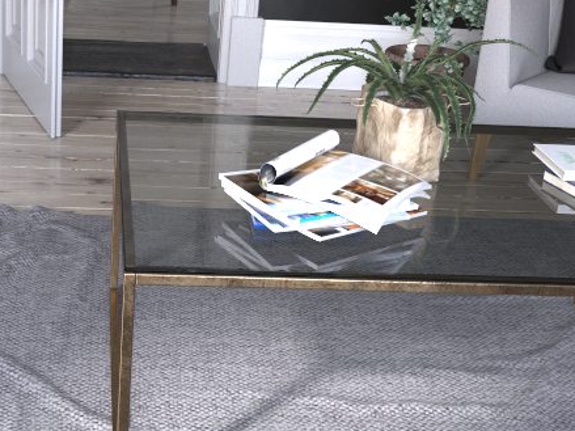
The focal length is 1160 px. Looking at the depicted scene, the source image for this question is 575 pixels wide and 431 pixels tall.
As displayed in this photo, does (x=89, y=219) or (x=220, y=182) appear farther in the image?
(x=89, y=219)

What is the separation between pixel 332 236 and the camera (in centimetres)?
237

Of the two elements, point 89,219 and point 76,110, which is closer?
point 89,219

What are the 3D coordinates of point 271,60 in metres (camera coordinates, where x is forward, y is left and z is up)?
(5.79, 0.08, 0.76)

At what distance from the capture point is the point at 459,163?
3.02 meters

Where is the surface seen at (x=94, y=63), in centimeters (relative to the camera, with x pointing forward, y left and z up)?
(588, 98, 77)

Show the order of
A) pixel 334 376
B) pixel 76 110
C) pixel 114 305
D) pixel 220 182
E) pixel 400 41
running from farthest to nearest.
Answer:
pixel 400 41 > pixel 76 110 > pixel 114 305 > pixel 334 376 > pixel 220 182

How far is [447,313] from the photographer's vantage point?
138 inches

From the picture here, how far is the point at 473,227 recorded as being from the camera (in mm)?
2591

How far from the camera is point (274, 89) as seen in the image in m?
5.79

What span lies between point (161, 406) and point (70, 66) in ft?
10.9

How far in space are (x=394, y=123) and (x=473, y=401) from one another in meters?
0.77

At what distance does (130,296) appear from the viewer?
223 cm

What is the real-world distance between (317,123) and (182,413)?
921mm

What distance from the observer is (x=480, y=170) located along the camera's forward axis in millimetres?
2974

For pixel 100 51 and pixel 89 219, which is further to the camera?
pixel 100 51

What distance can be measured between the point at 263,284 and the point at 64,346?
99cm

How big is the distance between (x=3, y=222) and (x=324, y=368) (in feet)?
4.37

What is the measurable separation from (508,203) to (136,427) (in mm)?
1016

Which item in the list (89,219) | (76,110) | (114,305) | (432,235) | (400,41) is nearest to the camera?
(432,235)

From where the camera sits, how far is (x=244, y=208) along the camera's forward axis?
2566 millimetres

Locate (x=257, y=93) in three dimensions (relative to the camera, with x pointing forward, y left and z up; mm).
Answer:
(5690, 149, 593)

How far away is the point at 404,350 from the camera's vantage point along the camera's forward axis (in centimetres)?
324
